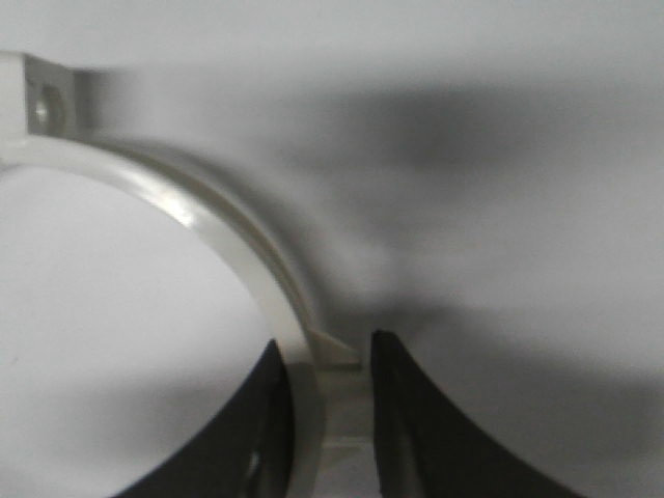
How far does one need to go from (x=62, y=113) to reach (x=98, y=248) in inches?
1.52

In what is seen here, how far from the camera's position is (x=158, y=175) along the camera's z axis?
9.6 cm

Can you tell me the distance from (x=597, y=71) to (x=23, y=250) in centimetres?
15.0

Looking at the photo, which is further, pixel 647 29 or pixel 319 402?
pixel 647 29

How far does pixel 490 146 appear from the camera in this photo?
0.122m

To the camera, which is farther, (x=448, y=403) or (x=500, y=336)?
(x=500, y=336)

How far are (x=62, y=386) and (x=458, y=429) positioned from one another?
114mm

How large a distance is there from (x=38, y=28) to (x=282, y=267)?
0.266 feet

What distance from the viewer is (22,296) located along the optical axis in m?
0.137

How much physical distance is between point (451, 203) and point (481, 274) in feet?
0.063

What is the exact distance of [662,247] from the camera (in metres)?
0.126

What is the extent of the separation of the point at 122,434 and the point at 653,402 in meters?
0.141

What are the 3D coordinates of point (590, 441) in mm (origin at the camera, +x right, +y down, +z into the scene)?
(67, 53, 132)

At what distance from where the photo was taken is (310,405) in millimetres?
84

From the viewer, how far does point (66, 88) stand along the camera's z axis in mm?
114

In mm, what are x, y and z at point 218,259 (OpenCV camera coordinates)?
(-30, 6, 137)

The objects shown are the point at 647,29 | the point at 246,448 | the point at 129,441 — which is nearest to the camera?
the point at 246,448

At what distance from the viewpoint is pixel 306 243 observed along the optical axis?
0.126 metres

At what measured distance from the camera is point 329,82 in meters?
0.121

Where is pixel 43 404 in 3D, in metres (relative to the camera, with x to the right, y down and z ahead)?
(-0.078, 0.046, 0.141)

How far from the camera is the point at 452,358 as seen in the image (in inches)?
5.09

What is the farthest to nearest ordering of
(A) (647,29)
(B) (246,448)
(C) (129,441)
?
1. (C) (129,441)
2. (A) (647,29)
3. (B) (246,448)

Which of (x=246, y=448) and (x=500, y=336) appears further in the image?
(x=500, y=336)
